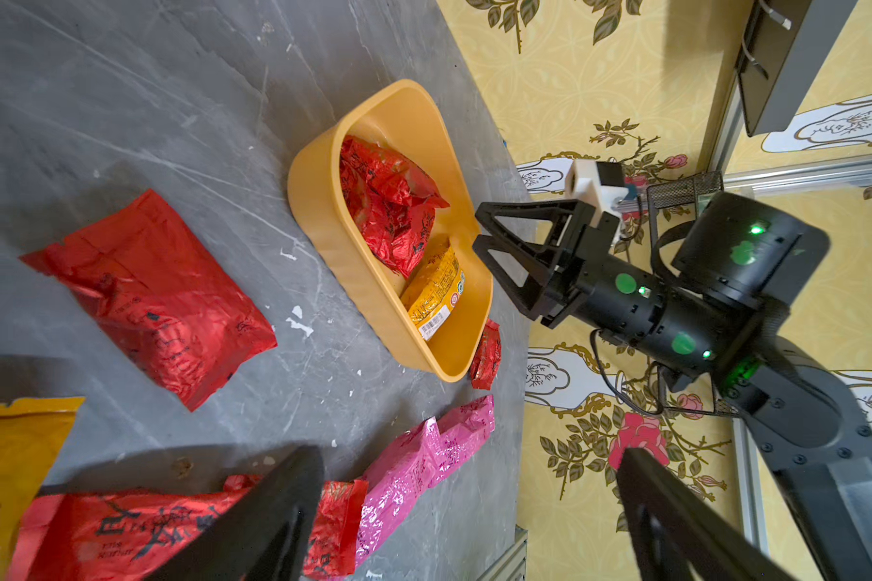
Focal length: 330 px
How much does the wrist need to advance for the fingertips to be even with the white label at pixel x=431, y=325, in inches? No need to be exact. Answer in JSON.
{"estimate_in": 9}
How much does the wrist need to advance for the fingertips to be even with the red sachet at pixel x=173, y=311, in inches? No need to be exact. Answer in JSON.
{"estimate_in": 3}
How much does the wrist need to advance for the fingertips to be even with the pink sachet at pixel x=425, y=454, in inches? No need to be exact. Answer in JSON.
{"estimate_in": 6}
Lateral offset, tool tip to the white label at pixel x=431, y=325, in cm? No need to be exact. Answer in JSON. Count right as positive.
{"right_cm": -4}
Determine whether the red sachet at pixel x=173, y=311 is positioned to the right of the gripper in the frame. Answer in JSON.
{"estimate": false}
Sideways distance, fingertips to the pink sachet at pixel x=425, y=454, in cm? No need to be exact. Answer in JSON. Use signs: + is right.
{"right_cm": -4}
